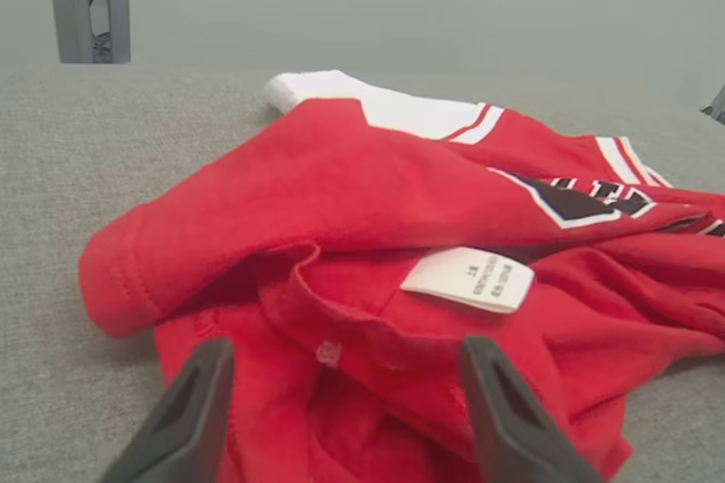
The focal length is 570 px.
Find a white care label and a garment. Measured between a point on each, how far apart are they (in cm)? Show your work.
White care label: at (475, 278), depth ≈ 15.3 cm
Garment: at (266, 257), depth ≈ 14.7 cm
Gap in the image plane ≈ 5.5 cm
Depth gap = 15.3 - 14.7 = 0.6 cm
Distance = sqrt(gap in the image plane^2 + depth gap^2) = sqrt(5.5^2 + 0.6^2) = 5.5 cm
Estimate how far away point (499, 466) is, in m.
0.082
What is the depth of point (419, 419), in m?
0.135
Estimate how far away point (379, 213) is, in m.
0.154
